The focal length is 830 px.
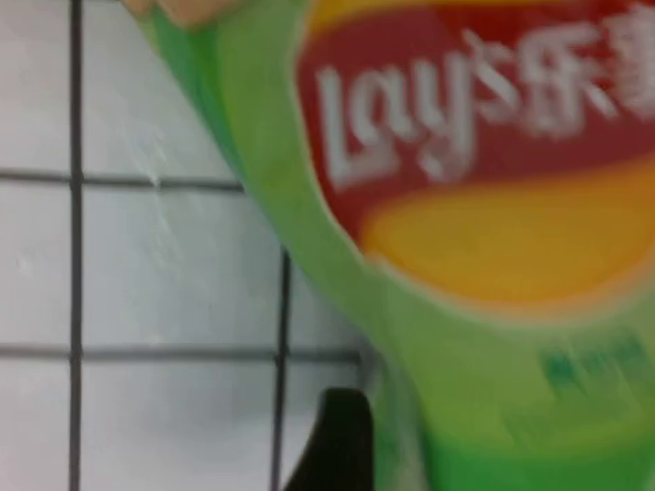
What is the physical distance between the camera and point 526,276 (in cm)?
13.3

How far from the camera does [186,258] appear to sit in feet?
0.79

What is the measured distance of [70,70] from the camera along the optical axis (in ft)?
0.73

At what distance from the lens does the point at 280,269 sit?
0.24 metres

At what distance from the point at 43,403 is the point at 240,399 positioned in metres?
0.06

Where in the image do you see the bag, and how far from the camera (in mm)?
[510,209], 131 mm

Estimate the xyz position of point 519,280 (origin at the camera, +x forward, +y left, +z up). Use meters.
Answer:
(0.133, -0.030, -0.006)

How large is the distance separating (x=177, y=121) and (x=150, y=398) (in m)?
0.08

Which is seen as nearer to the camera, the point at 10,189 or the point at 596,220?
the point at 596,220

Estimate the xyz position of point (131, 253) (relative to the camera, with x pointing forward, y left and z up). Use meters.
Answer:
(0.236, 0.056, -0.002)

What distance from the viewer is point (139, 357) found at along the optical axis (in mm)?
242

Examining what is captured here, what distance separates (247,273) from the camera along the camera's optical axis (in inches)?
9.59

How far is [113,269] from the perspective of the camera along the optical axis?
0.774ft

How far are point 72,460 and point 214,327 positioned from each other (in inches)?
2.28

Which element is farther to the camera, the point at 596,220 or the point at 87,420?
the point at 87,420

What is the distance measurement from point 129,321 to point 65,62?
75 mm

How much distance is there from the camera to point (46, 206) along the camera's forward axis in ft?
0.75

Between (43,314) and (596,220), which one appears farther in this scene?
(43,314)
